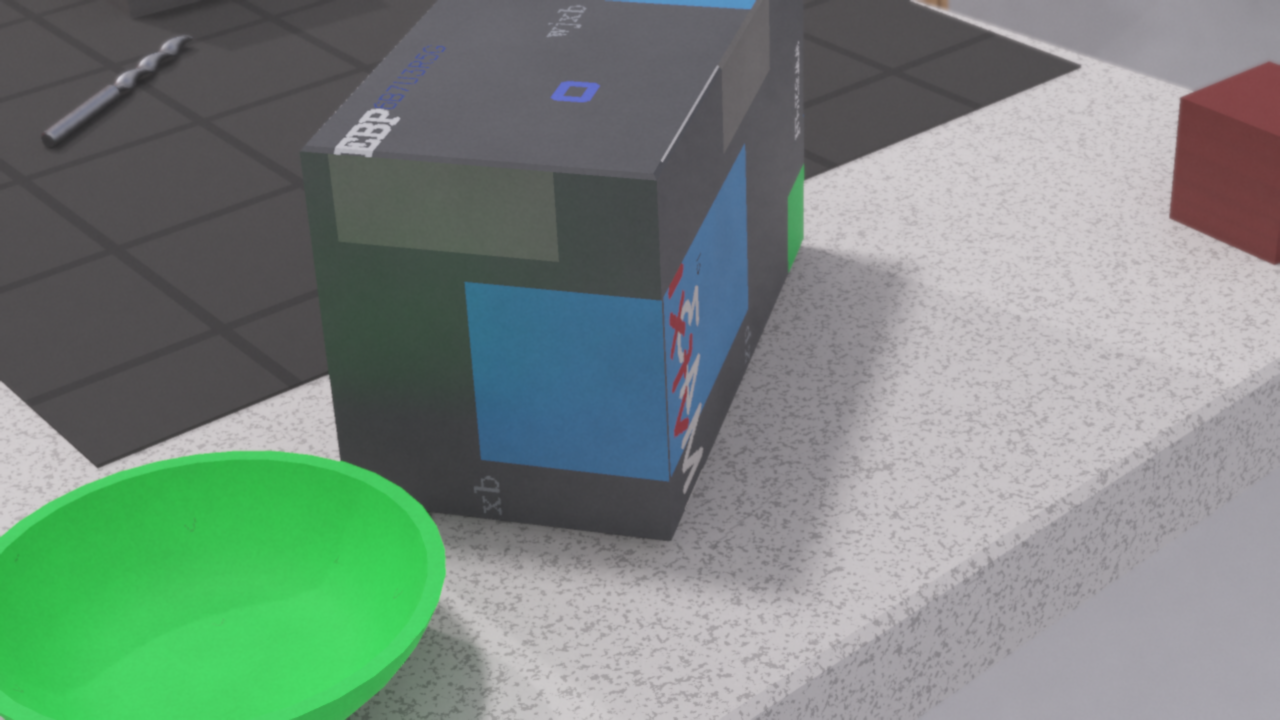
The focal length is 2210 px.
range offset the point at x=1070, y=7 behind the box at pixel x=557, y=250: 215.5 centimeters
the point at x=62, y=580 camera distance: 38.2 centimeters
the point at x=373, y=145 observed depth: 38.0 centimeters
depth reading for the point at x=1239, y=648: 152.1 centimeters
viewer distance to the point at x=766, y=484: 42.0 centimeters
